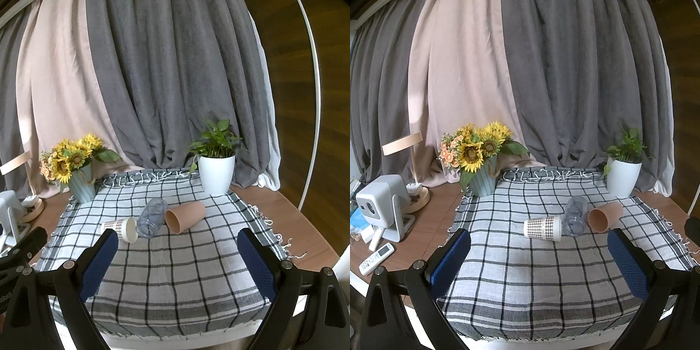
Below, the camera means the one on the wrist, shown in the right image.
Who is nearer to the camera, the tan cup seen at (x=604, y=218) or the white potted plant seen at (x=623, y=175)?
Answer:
The tan cup
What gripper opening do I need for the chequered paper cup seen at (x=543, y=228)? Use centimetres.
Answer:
5.6 cm
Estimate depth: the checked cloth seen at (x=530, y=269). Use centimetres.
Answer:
34.7 cm
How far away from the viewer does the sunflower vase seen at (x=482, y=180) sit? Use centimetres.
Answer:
59.1 cm
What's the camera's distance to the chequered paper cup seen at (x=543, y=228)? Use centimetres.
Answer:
40.5 cm
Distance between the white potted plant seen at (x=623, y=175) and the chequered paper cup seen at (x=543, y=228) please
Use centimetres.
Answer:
37.3 cm
